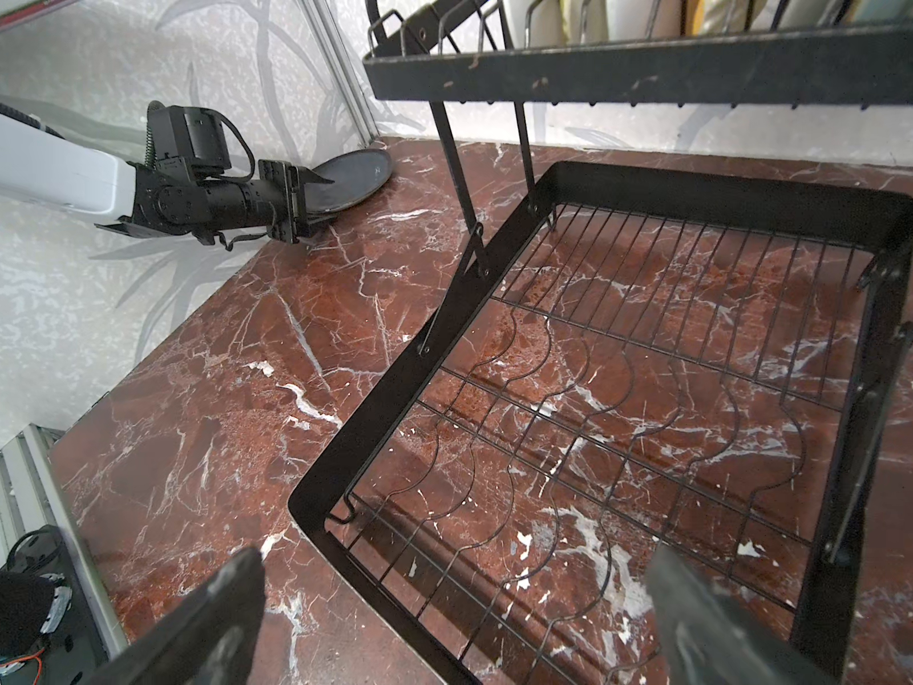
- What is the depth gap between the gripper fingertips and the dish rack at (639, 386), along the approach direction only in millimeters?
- about 215 millimetres
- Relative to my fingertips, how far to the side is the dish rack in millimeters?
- right: 154 millimetres
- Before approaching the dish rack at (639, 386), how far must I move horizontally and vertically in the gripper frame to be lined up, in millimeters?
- right: 154 millimetres; down: 87 millimetres
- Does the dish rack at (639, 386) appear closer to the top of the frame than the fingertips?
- yes
